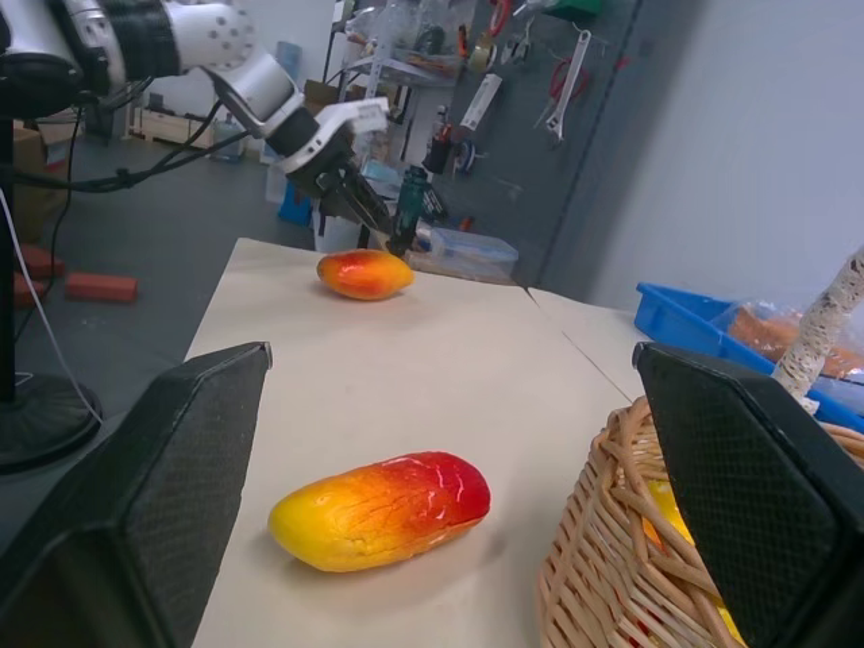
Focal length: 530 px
I'm curious how long the mango near x=380, y=513 is. Roughly is fine. Answer in a sentence.
I'd say 0.11 metres.
Could you tell me the width of the mango near x=380, y=513? Roughly is fine. Tell me briefly.
roughly 0.05 metres
what is distance of the mango near x=380, y=513 to the camera
Roughly is fine. Answer in a sentence.
It's 0.24 metres away.
camera to the far-off basket near x=613, y=587 distance pls
Roughly is fine. Answer in a sentence.
The camera is 0.19 metres from the far-off basket near x=613, y=587.
